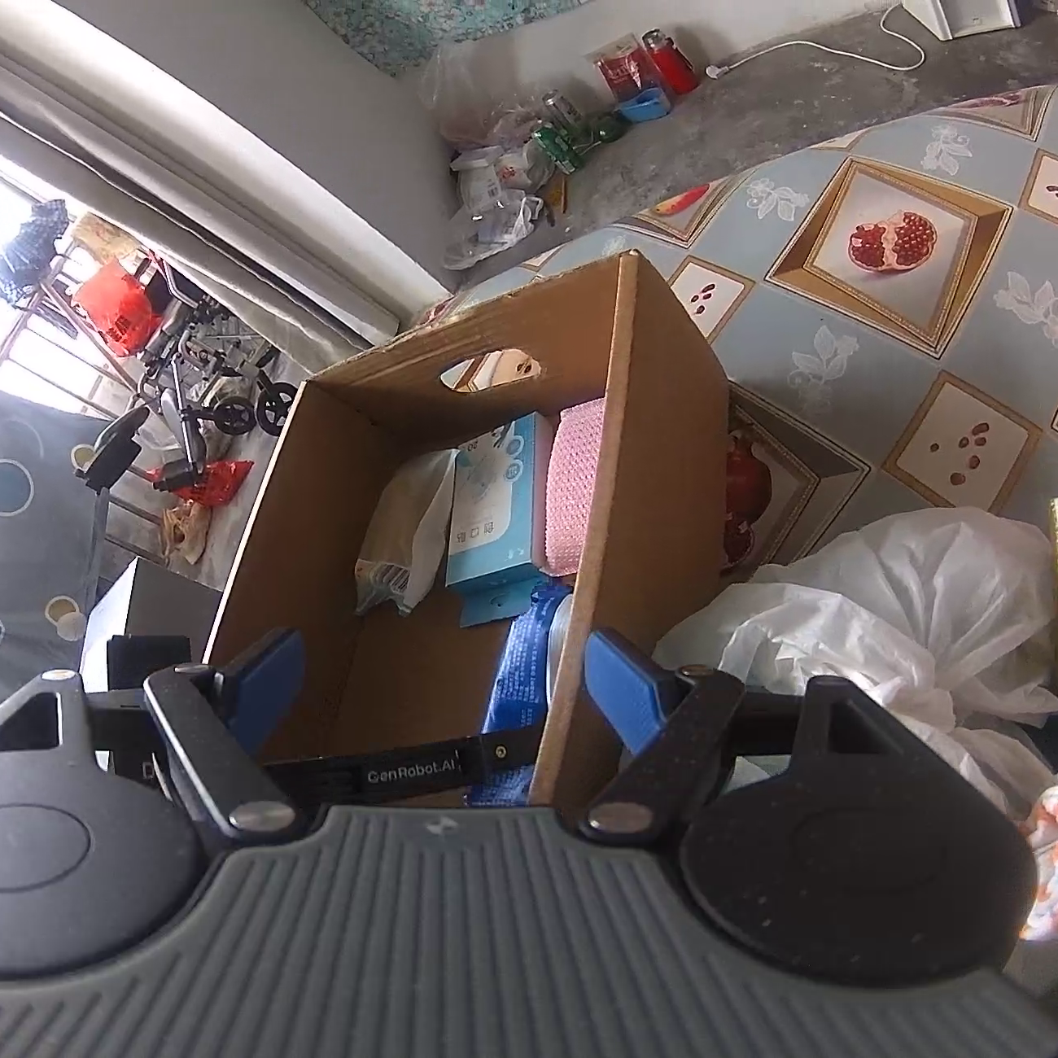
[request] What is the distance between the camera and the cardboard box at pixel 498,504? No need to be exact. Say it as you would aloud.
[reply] Three hundred ninety-two millimetres
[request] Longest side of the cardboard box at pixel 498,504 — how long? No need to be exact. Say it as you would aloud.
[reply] One hundred thirty-four millimetres
